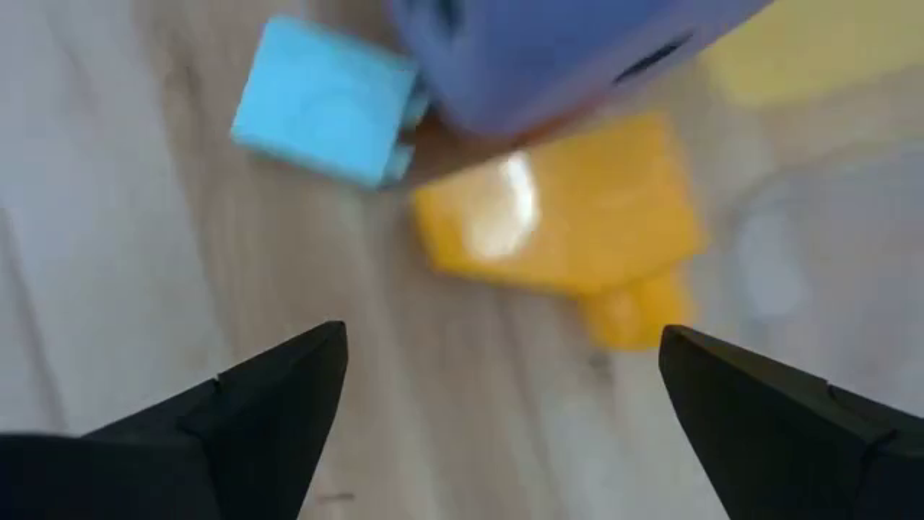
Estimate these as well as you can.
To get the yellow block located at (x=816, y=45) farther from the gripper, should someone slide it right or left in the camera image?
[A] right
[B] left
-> [A]
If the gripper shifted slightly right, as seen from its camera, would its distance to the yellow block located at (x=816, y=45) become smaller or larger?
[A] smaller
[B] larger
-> [A]
